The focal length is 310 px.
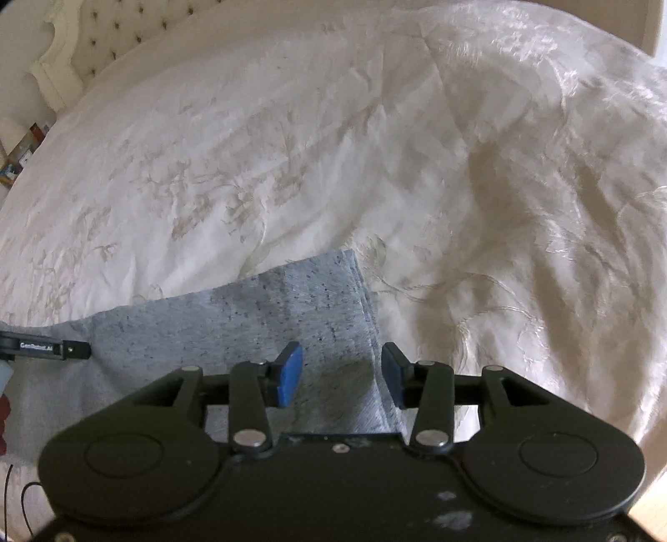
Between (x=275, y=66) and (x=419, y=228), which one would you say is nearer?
(x=419, y=228)

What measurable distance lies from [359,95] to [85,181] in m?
0.493

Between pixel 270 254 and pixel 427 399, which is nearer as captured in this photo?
pixel 427 399

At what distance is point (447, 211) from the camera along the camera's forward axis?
0.620ft

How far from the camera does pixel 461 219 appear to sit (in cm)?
18.6

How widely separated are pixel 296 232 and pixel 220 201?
3.95 inches

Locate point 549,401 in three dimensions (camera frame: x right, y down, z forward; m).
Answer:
(0.055, 0.032, 0.064)

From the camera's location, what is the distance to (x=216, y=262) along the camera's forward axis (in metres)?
0.232

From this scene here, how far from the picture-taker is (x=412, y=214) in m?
0.195

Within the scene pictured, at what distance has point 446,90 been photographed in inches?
9.22

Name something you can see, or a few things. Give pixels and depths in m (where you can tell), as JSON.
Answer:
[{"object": "tufted headboard", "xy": [104, 37]}, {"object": "pants", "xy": [249, 316]}, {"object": "bedspread", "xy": [375, 146], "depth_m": 0.232}, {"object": "stand", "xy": [21, 154]}]

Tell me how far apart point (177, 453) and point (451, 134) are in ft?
0.834

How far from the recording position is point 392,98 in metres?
0.254

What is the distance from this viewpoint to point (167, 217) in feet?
0.928

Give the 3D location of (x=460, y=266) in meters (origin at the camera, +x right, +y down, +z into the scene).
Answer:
(0.069, -0.008, 0.170)

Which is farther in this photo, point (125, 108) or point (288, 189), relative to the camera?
point (125, 108)

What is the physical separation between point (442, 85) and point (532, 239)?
175 millimetres

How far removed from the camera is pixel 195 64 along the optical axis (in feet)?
1.770
